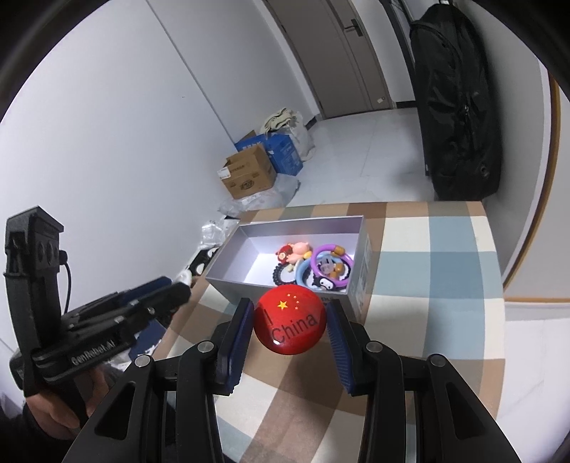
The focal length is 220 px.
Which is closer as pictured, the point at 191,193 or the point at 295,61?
the point at 191,193

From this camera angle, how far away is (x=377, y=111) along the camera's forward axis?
1924mm

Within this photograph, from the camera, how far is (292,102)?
1882 millimetres

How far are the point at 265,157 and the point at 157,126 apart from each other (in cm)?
64.3

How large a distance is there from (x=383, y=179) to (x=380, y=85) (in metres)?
1.516

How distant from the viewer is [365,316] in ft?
0.689

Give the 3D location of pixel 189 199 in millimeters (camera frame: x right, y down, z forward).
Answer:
(-554, -262, 1087)

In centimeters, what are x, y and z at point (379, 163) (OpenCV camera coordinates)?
(53.1, -50.6, 118.0)

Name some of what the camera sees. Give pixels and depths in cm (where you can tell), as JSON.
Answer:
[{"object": "purple ring", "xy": [330, 258]}, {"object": "red round badge", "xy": [290, 319], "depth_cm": 11.6}]

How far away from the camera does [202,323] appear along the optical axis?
291 millimetres

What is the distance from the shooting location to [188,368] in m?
0.063

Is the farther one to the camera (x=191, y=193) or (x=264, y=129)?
(x=264, y=129)

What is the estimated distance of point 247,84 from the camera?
53.09 inches

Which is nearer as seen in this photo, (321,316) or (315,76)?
(321,316)

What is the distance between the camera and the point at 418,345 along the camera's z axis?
16.3 centimetres

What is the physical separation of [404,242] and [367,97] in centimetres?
236.4

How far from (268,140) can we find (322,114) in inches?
52.46

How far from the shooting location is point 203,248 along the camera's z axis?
115.4 cm
